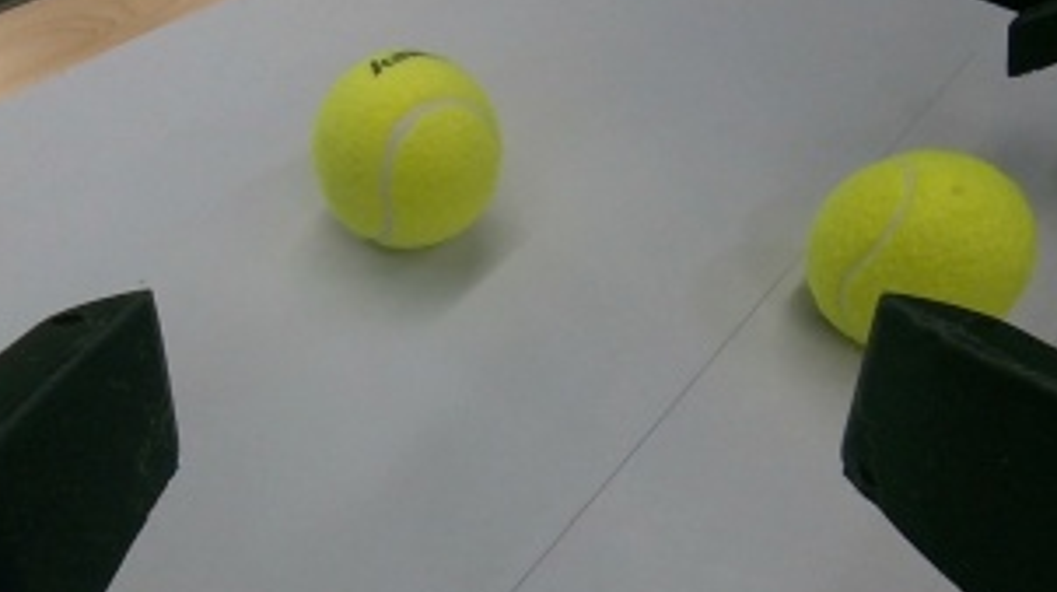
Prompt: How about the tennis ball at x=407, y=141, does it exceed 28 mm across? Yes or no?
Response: Yes.

